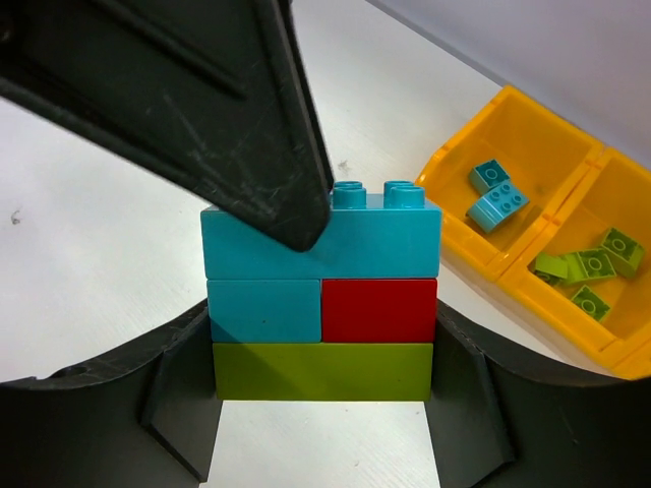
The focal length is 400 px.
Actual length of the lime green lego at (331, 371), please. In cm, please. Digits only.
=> 6.3
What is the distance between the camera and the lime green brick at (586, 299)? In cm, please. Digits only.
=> 39.4
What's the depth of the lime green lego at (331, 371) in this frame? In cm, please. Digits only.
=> 11.5
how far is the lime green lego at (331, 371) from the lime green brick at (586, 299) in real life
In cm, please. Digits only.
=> 38.1
